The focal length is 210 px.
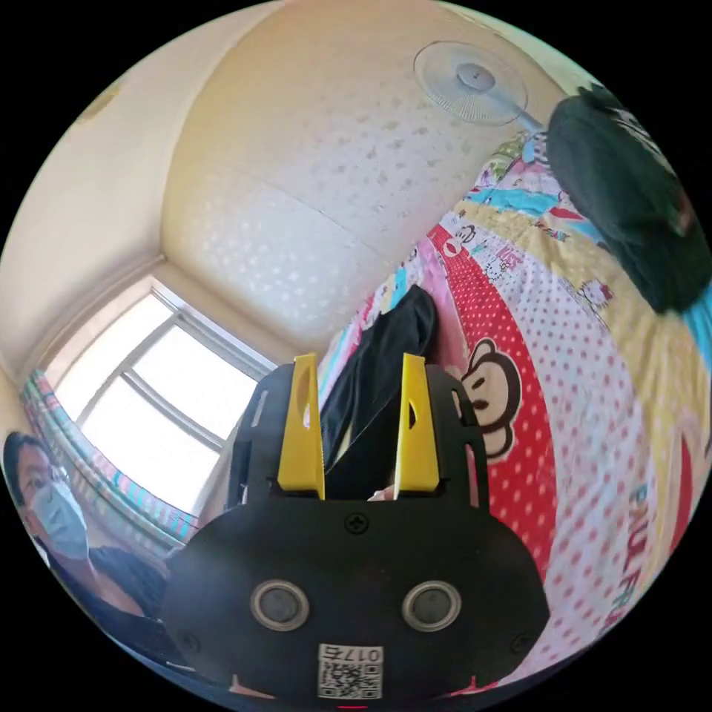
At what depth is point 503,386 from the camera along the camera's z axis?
27.1cm

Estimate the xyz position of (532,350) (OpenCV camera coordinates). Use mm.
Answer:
(276, -21, 251)

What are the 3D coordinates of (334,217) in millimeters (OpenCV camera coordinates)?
(-151, -1089, 1321)

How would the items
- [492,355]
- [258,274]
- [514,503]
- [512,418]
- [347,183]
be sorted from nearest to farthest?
[514,503]
[512,418]
[492,355]
[347,183]
[258,274]

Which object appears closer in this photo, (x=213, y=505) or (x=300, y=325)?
(x=213, y=505)

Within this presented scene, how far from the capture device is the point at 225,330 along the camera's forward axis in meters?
1.935

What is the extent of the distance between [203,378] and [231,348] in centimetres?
44.6

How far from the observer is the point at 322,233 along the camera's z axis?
1413 millimetres

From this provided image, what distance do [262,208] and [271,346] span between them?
1.362m

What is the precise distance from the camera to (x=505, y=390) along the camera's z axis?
0.264m

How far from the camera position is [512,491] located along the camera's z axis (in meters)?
0.172

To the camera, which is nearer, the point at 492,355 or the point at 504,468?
the point at 504,468

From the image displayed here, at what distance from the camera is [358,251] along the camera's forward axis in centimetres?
147.2

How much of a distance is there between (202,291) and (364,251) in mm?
1896

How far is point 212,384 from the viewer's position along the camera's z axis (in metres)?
1.855

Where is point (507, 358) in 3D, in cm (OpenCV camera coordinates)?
(25.4, -0.9, 29.0)

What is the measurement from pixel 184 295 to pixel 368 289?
6.786ft

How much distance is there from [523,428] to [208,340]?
2587 millimetres

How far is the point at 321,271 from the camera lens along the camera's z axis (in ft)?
5.345

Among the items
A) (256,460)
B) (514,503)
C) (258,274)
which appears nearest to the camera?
(256,460)

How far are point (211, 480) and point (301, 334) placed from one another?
1636 millimetres

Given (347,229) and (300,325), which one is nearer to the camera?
(347,229)

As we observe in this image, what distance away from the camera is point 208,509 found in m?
1.204
